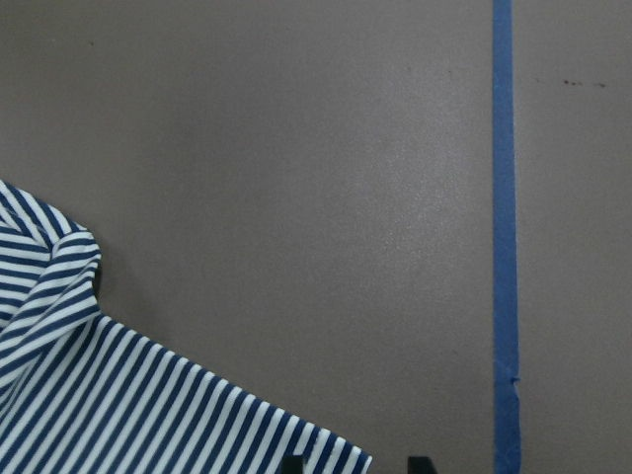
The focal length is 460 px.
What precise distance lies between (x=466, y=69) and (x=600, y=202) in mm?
92

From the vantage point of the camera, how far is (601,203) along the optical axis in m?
0.208

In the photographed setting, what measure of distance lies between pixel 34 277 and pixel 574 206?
0.792ft

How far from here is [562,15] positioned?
247 millimetres

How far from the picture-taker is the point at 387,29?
0.804ft

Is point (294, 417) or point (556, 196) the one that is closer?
point (294, 417)

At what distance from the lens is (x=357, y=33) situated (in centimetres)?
24.4

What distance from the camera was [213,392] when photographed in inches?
7.08

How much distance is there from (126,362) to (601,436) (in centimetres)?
18.8

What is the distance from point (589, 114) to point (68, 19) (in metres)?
0.278

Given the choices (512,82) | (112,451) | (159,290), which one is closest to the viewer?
(112,451)

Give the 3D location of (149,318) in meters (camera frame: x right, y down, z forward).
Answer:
(-0.071, 0.035, 0.193)

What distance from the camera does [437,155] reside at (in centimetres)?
21.8

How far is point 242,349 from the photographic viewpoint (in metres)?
0.188

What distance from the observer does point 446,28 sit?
24.5 centimetres

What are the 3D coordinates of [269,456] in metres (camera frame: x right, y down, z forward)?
(-0.018, 0.083, 0.171)

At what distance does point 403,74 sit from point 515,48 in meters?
0.062

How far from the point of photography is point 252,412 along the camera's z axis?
0.177 metres

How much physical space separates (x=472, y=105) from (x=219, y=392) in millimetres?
178

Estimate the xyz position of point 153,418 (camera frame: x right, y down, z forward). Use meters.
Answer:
(-0.064, 0.071, 0.178)

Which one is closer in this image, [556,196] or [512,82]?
[556,196]

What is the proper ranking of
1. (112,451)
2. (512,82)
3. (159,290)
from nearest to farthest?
(112,451) < (159,290) < (512,82)

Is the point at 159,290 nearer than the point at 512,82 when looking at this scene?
Yes
